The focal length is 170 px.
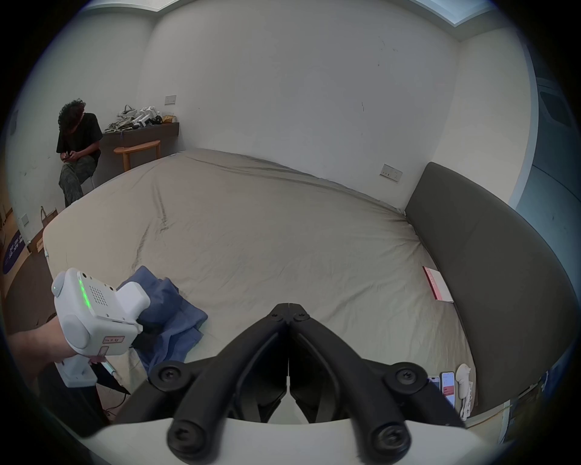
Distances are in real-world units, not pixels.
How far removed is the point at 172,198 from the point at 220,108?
104.2 cm

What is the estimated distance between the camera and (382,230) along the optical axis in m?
0.88

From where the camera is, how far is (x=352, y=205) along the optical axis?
1.04m

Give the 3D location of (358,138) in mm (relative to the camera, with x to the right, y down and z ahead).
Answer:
(507, -704, 1090)

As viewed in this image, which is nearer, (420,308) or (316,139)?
(420,308)

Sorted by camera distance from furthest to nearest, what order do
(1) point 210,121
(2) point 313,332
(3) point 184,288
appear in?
(1) point 210,121, (3) point 184,288, (2) point 313,332

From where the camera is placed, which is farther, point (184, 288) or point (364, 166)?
point (364, 166)

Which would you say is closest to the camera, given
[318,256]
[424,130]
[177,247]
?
[177,247]

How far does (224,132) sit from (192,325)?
149.3cm

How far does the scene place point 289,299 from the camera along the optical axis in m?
0.43

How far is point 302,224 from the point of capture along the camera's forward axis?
0.72 meters

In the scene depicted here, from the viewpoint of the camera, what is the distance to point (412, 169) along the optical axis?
3.568ft

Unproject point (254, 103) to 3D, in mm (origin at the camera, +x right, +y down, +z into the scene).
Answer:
(-290, -1025, 1086)

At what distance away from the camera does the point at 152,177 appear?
0.75m

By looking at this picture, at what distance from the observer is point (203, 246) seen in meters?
0.49

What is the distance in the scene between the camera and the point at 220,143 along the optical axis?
1.33m

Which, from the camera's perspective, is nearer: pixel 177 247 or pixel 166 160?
pixel 177 247

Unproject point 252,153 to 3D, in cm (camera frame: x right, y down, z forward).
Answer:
(-32.6, -66.7, 133.2)

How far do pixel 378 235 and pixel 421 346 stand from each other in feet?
1.89

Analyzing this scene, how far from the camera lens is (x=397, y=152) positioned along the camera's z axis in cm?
106.3

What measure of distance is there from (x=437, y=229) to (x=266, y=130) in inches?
55.23

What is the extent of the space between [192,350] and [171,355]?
4.9 centimetres

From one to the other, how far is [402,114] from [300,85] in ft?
2.57
